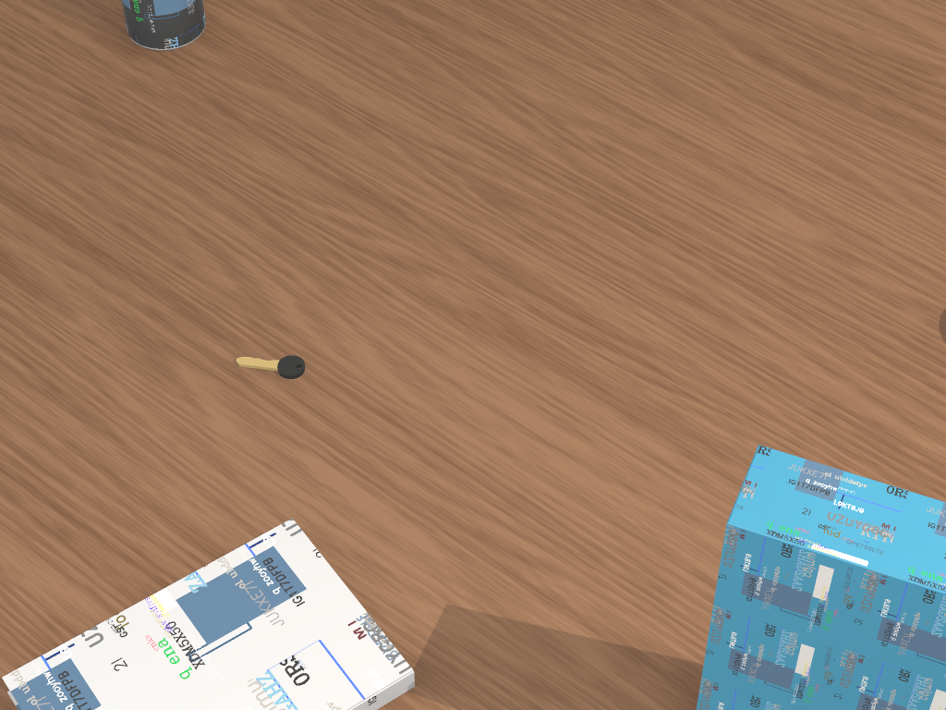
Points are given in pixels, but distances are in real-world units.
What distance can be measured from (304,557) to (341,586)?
3.3 centimetres

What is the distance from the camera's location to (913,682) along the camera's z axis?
972mm

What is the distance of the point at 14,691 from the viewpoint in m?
1.109

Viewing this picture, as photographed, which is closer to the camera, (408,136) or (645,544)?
(645,544)

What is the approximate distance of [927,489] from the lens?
1.228 m

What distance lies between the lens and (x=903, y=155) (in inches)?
56.93

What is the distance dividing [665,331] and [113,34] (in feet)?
1.828

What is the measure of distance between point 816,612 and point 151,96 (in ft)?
2.543

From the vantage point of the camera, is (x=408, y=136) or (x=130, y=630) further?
(x=408, y=136)

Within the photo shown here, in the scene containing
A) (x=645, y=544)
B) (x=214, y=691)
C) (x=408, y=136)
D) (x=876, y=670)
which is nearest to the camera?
(x=876, y=670)

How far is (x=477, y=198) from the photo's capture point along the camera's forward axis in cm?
141.7

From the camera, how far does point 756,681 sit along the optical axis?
1.030 m

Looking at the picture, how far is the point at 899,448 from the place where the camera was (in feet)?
4.105

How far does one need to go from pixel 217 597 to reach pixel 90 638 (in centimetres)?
8.1

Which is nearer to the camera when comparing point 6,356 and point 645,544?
point 645,544

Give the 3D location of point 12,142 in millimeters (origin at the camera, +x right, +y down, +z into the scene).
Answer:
(-365, -168, 1462)

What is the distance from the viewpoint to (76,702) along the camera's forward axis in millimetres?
1104

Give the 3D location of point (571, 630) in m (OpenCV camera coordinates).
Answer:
(0.062, 0.172, 1.157)

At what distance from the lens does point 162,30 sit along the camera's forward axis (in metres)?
1.517

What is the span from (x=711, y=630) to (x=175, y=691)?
328 millimetres

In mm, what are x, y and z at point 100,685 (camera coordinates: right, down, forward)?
(-225, 199, 1111)

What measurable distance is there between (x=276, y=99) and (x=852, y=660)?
730mm

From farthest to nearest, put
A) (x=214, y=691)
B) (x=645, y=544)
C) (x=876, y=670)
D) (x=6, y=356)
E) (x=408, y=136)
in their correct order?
1. (x=408, y=136)
2. (x=6, y=356)
3. (x=645, y=544)
4. (x=214, y=691)
5. (x=876, y=670)
